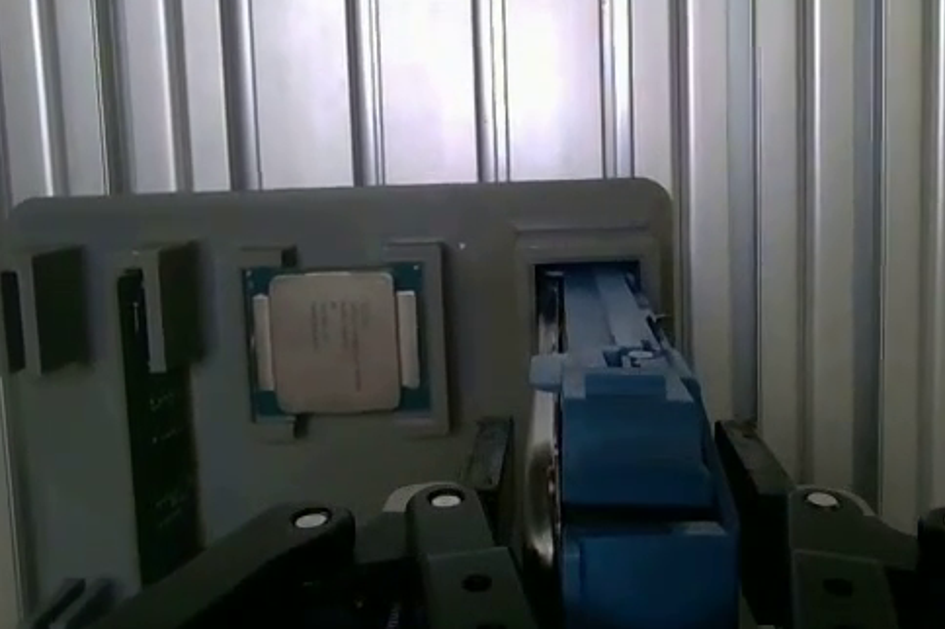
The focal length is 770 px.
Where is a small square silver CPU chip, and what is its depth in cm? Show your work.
Position in the image: (330, 319)
Endpoints: (329, 273), (339, 413)
Apparent size = √((339 − 329)² + (413 − 273)²) = 140 px
True size ≈ 4.2 cm
Distance from the camera = focal length × true size / apparent size = 770 × 4.2 / 140 = 23.1 cm
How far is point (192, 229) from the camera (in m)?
0.233
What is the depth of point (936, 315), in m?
0.247
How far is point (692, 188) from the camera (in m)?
0.243
